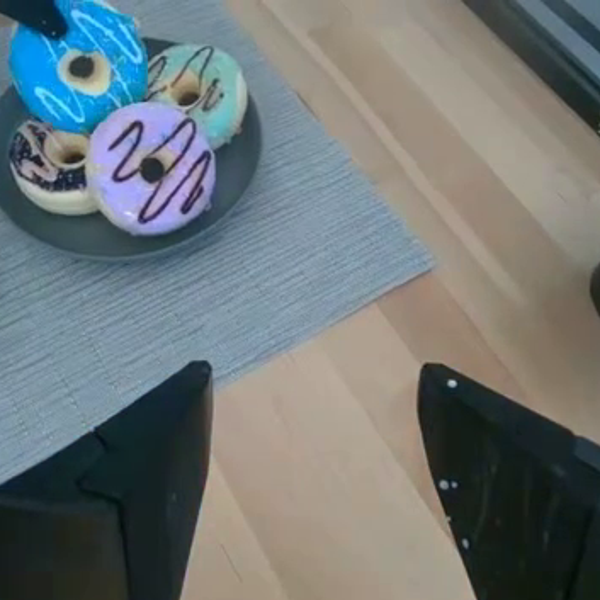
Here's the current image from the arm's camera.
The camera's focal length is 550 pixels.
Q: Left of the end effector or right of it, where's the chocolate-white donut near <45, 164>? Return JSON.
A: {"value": "left"}
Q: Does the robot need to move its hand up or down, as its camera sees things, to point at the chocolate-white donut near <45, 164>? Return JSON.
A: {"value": "up"}
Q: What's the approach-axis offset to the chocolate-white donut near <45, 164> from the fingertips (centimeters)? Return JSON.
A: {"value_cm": 27.3}
